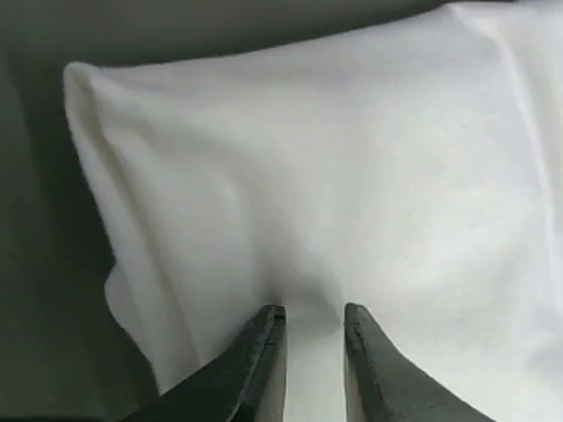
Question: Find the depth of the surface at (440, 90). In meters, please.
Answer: around 0.160 meters

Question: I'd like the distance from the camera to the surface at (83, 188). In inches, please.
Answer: around 5.1 inches

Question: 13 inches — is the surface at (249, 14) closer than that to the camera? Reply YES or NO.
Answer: YES

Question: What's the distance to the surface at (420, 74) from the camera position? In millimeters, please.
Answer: around 158 millimeters

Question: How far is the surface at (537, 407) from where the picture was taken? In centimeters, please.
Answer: around 18.7 centimeters

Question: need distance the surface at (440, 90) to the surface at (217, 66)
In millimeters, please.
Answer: around 63 millimeters

